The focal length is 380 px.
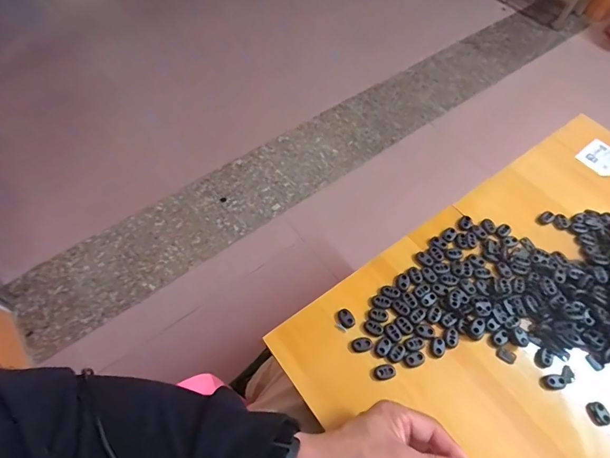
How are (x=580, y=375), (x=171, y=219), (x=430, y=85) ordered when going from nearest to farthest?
(x=580, y=375)
(x=171, y=219)
(x=430, y=85)

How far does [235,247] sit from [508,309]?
28.06 inches

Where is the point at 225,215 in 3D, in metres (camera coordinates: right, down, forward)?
(-0.221, -0.039, 1.066)

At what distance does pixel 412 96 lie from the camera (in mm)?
1319

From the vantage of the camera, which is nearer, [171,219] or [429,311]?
[429,311]

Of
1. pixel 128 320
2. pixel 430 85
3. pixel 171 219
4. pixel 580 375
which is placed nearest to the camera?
pixel 580 375

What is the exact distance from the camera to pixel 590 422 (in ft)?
1.250

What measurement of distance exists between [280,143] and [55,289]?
0.723 meters

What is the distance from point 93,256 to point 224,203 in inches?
14.19

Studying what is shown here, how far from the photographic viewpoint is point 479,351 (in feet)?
1.354

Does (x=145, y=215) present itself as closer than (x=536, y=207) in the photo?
No

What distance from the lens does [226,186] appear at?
1.114 meters

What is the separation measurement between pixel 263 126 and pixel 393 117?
48.4cm

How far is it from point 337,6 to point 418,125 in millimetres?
485

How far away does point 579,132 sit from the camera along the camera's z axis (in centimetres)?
58.7

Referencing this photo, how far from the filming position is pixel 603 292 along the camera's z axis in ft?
1.418

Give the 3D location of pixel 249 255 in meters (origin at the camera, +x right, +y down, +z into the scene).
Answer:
(-0.146, 0.070, 1.008)

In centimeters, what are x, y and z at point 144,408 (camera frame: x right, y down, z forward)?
(-13.5, 15.1, 32.4)

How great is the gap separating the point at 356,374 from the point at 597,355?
0.851ft

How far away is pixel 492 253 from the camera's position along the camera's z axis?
0.469 metres

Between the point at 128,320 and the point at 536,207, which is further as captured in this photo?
the point at 128,320

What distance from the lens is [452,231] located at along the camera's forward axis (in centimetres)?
48.7

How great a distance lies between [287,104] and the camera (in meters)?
1.454
